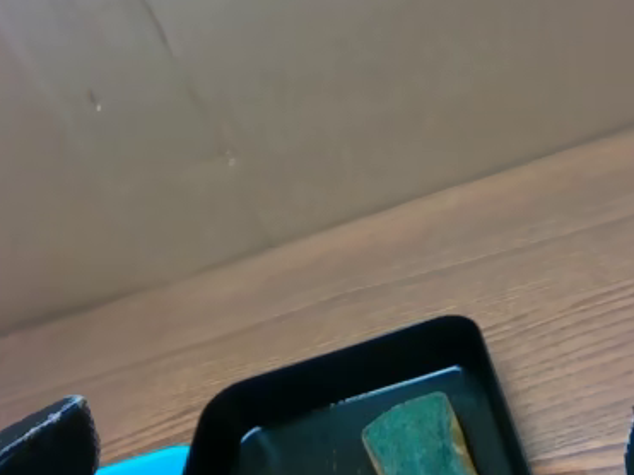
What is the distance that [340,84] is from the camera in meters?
0.572

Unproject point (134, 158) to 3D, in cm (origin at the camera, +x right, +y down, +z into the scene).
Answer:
(-20.1, -8.9, 63.0)

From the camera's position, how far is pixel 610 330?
0.336 m

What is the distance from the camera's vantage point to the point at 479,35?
538mm

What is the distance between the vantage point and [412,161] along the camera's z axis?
0.608m

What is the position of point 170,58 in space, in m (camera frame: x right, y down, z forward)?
(-0.148, -0.182, 0.573)

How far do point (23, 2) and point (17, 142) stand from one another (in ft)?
0.500

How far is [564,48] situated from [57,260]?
63.5 cm

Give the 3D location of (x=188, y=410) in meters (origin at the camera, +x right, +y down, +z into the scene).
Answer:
(-0.100, 0.138, 0.451)

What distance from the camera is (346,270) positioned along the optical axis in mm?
545

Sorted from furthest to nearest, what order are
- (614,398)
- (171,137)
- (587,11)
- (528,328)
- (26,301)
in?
(26,301) > (171,137) > (587,11) > (528,328) > (614,398)

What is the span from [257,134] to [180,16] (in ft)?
0.453

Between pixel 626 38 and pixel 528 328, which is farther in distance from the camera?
pixel 626 38

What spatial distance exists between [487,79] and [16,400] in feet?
1.927

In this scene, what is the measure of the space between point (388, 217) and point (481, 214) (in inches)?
4.42

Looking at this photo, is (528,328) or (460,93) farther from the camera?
(460,93)

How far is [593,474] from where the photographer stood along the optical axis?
262 millimetres

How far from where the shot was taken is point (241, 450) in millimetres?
381

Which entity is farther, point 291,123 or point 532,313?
point 291,123

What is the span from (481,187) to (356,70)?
0.181 metres

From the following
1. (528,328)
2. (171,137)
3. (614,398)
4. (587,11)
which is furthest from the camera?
(171,137)

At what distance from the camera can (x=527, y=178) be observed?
0.559 metres

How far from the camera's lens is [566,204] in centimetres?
48.5
